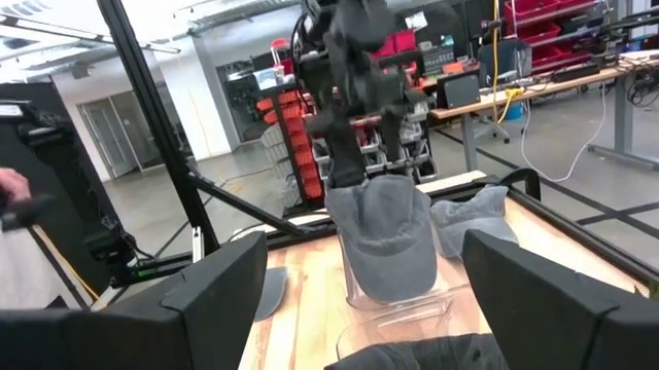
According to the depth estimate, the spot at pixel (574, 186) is 8.1 ft from the camera.
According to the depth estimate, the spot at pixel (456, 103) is 7.6 ft from the camera.
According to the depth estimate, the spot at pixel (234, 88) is 18.2 ft from the camera.
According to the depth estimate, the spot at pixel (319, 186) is 9.8 ft from the camera.
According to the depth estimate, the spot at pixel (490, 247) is 0.3 ft from the camera.
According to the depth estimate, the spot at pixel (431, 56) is 15.8 ft from the camera.
